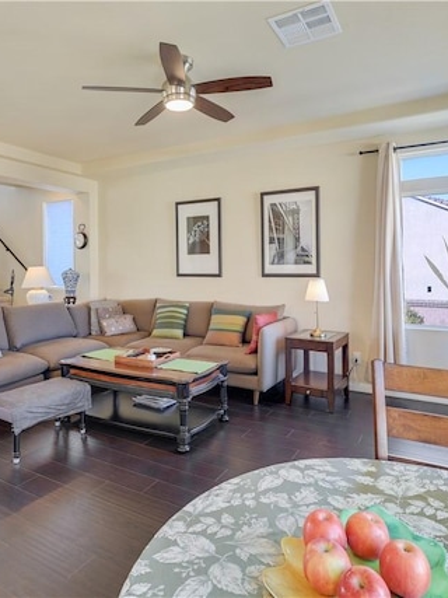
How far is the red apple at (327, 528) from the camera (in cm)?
73.2
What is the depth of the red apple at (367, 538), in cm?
72.4
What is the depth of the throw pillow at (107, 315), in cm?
530.1
